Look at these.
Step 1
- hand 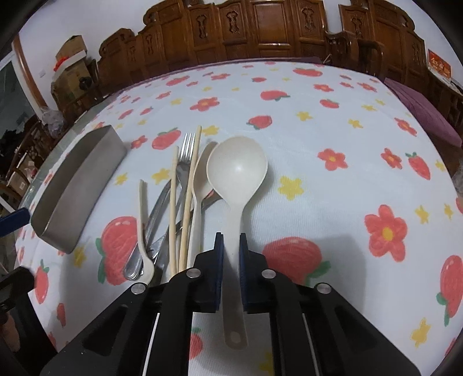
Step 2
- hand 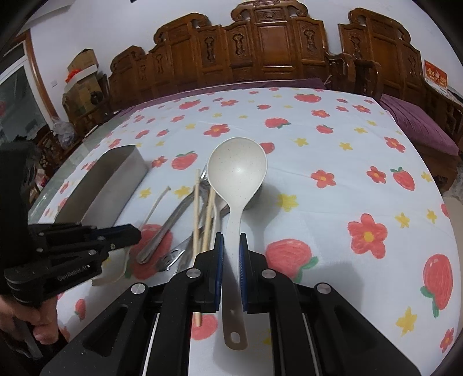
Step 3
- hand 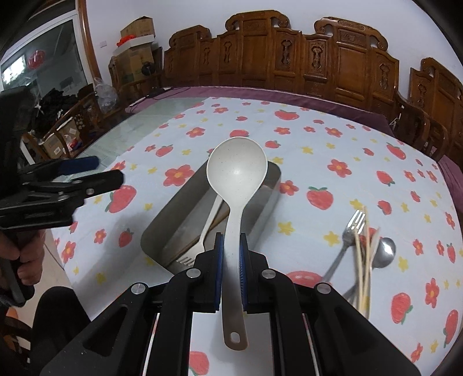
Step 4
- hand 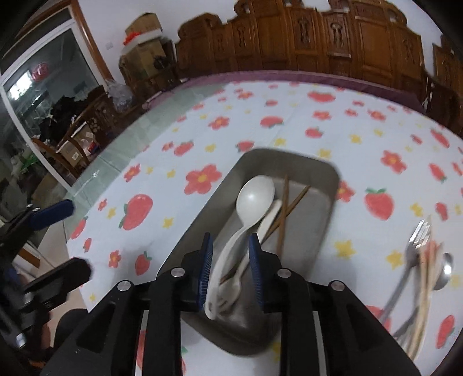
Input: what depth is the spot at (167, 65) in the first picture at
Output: 1.054 metres
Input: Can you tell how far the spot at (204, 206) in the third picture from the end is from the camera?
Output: 0.226 metres
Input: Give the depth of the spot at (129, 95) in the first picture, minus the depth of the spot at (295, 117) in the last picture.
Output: 0.190 metres
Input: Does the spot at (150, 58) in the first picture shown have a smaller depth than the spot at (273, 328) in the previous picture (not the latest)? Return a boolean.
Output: False
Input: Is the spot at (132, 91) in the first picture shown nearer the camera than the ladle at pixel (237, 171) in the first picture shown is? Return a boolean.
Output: False
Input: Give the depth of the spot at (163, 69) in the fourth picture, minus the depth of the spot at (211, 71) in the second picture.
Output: 0.250 metres
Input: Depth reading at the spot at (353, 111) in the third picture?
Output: 0.802 metres
